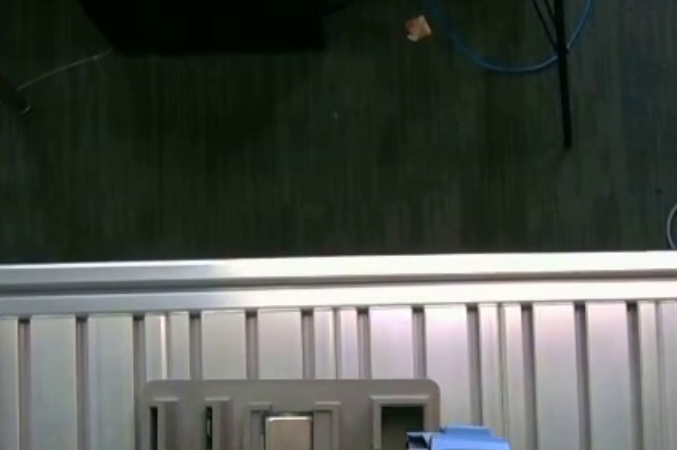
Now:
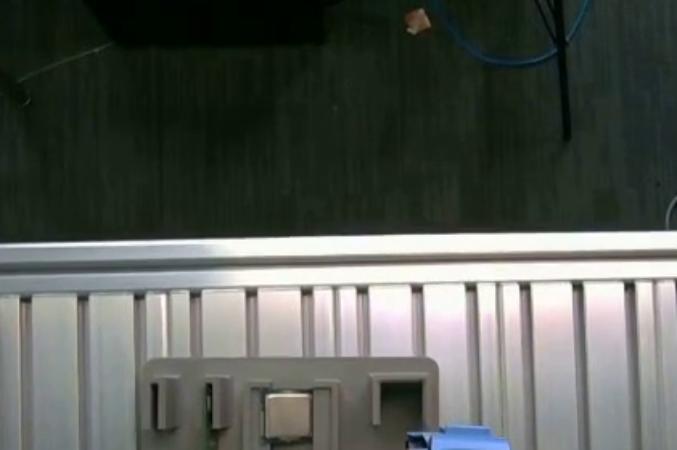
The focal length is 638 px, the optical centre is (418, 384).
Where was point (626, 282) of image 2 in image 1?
[628, 302]
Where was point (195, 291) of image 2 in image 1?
[194, 312]
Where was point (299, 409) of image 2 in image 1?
[300, 432]
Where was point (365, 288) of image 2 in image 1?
[366, 309]
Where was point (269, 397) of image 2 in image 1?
[269, 420]
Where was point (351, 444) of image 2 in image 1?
out of view
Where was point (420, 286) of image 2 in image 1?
[421, 307]
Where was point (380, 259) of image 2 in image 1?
[380, 279]
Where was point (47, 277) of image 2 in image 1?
[46, 298]
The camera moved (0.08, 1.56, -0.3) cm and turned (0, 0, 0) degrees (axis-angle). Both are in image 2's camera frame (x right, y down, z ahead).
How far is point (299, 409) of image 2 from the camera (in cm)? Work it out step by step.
Match in image 1: (300, 432)
Lens distortion: small
With the camera's turn undone = (300, 432) rotated by (0, 0, 0) degrees = (300, 432)
Parallax in y = 432 - 409 = 23 px
Pixels from centre = 432 - 384 = 48 px
Depth = (focal length * move down - pixels from centre * move ahead) / parallax = (638 * 1.56 - 48 * (-0.3)) / 23 = (995.28 - (-14.4)) / 23 = 1009.68 / 23 = 43.9 cm
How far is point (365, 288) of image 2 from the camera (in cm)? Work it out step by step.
Match in image 1: (366, 309)
Lens distortion: small
With the camera's turn undone = (366, 309) rotated by (0, 0, 0) degrees = (366, 309)
Parallax in y = 309 - 288 = 21 px
Pixels from centre = 309 - 384 = -75 px
Depth = (focal length * move down - pixels from centre * move ahead) / parallax = (638 * 1.56 - (-75) * (-0.3)) / 21 = (995.28 - 22.5) / 21 = 972.78 / 21 = 46.3 cm
